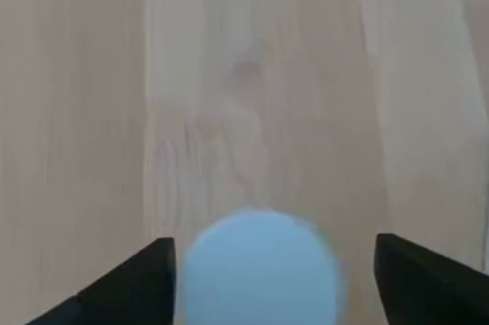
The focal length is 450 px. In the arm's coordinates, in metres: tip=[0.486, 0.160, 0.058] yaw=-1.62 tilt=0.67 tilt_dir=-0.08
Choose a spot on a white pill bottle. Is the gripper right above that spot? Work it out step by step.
White pill bottle: pixel (261, 291)
Where the gripper would land: (272, 249)
Offset right in the image ≈ -0.004 m
Offset up in the image ≈ -0.011 m
Image right, in the arm's axes = (cos(yaw), sin(yaw)) = (cos(-1.62), sin(-1.62)) = (-0.049, -0.999)
Image up, in the arm's axes = (-sin(yaw), cos(yaw)) = (0.999, -0.049)
Move = offset right * image right + offset up * image up = -0.004 * (-0.049, -0.999) + (-0.011) * (0.999, -0.049) = (-0.011, 0.005) m
New position = tip + move = (0.486, 0.160) + (-0.011, 0.005) = (0.475, 0.165) m
Length of the move = sqrt((-0.011)^2 + 0.005^2) = 0.012 m
Lined up (within 0.02 m)? 0.012 < 0.02, so yes
